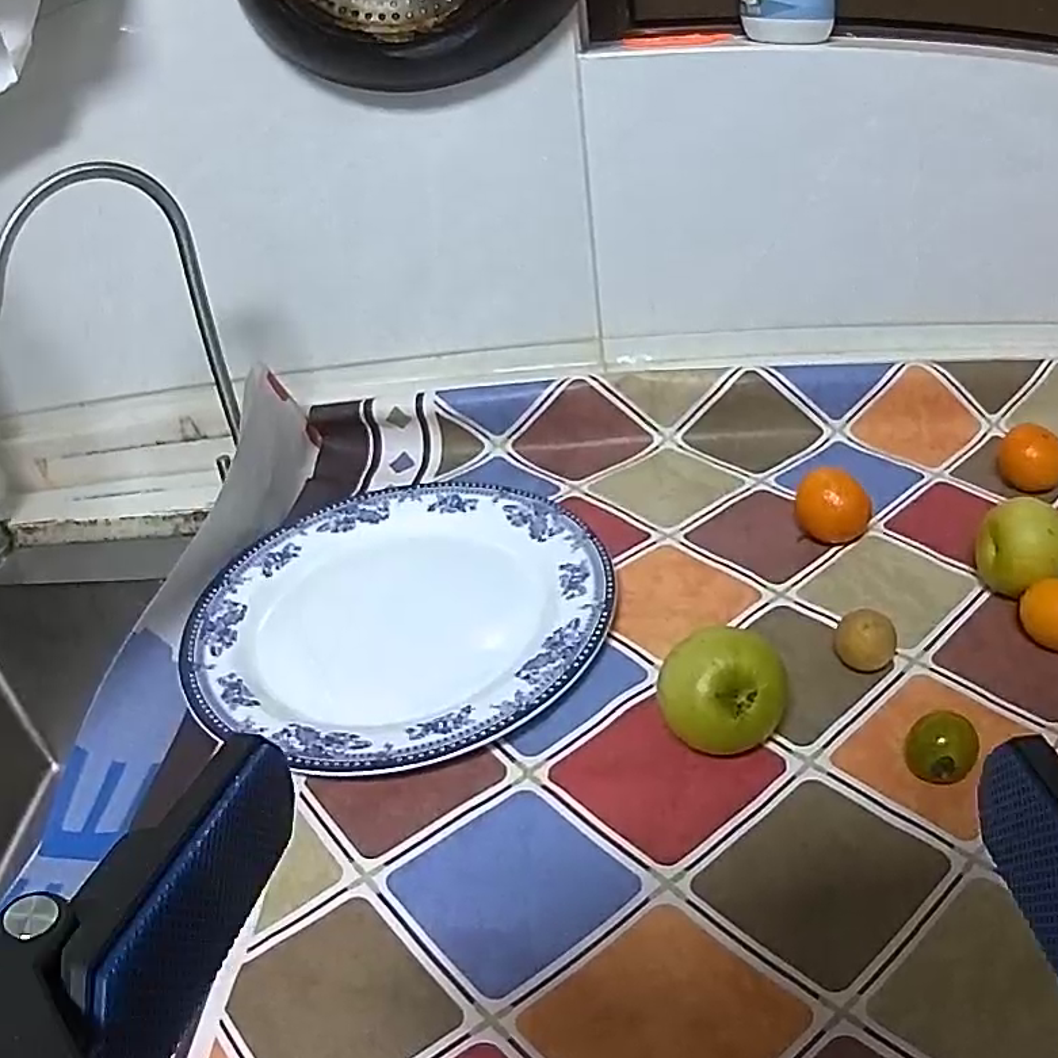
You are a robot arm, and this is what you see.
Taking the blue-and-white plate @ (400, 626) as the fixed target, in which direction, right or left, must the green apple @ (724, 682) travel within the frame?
Left.
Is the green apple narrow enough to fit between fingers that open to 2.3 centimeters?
No.
